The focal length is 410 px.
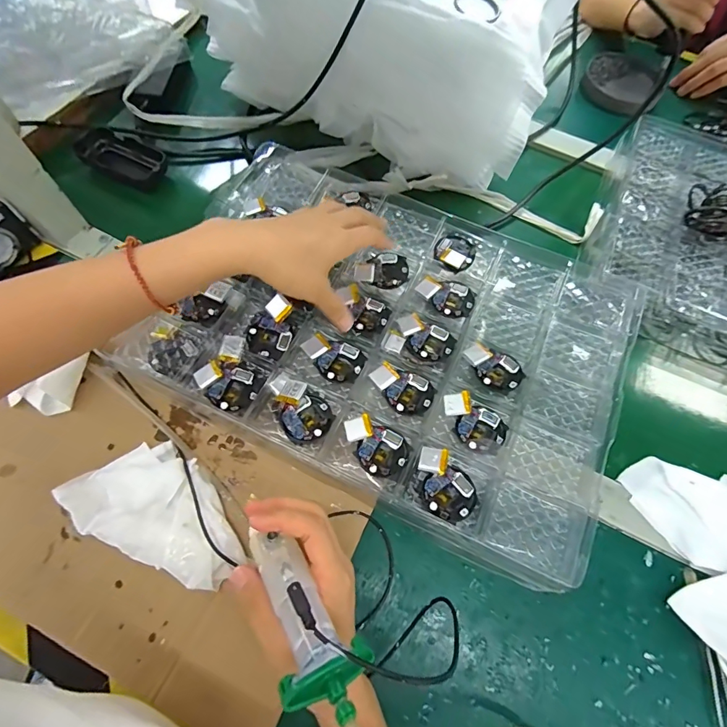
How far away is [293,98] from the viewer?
504 millimetres

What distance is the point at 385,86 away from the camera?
0.451 meters

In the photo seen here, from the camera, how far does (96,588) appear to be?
326 millimetres

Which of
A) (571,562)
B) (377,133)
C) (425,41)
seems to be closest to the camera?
(571,562)

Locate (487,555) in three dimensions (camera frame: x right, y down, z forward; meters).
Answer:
(0.098, 0.152, 0.324)

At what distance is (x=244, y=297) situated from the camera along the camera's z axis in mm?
406

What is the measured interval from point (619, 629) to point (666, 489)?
0.133m

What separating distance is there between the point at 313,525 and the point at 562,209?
1.774 ft

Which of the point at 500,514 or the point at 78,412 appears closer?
the point at 500,514

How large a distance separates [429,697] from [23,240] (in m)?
0.573

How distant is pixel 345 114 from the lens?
0.500 metres

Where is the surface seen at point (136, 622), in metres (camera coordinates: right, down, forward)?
(-0.175, 0.201, 0.317)

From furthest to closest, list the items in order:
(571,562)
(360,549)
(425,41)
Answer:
(425,41) → (360,549) → (571,562)

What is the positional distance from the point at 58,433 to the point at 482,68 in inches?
21.14

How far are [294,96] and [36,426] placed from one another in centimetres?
45.7

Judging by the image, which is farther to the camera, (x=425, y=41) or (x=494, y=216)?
(x=494, y=216)

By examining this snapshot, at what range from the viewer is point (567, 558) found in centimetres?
31.8

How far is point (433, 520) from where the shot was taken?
1.095 feet

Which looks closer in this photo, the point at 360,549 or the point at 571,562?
the point at 571,562

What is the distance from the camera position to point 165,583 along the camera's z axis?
12.96 inches

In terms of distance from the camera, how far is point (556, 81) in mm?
634

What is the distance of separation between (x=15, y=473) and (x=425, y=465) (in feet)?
1.167

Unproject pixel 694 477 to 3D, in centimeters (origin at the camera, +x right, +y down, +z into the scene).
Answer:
(31.4, 10.8, 38.8)
